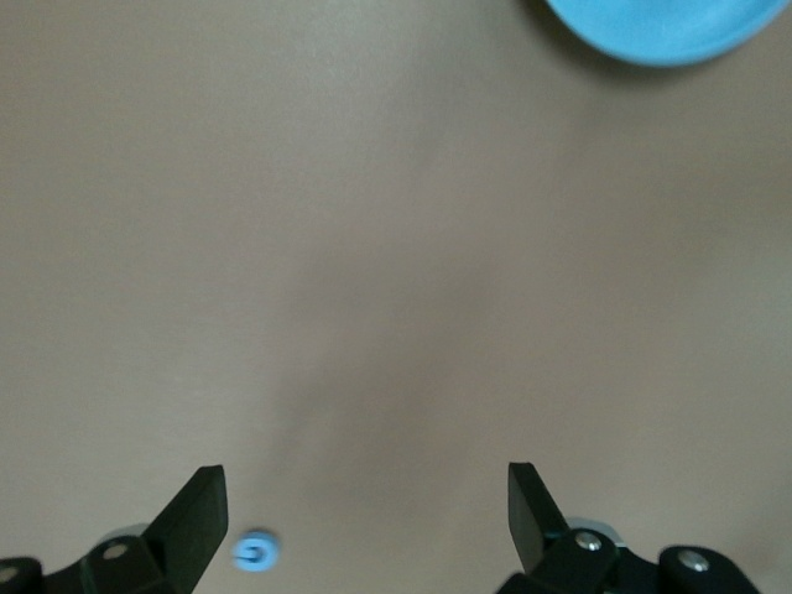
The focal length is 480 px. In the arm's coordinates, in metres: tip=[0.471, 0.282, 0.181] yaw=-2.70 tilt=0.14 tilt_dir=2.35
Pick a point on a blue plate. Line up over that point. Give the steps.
Blue plate: at (639, 31)
Where the gripper would land: (368, 318)
Gap right in the image ≈ 0.175 m
Gap up in the image ≈ 0.185 m
Image right, in the arm's axes = (cos(yaw), sin(yaw)) = (cos(-2.70), sin(-2.70)) = (-0.904, -0.427)
Image up, in the arm's axes = (-sin(yaw), cos(yaw)) = (0.427, -0.904)
Move = gap right · image right + gap up · image up = 0.175 · (-0.904, -0.427) + 0.185 · (0.427, -0.904) = (-0.079, -0.242) m
Target = tip + move = (0.471, 0.282) + (-0.079, -0.242) = (0.392, 0.040) m
Length of the move = √((-0.079)² + (-0.242)²) = 0.255 m
Lined up before moving (within 0.02 m)? 0.255 ≥ 0.02, so no
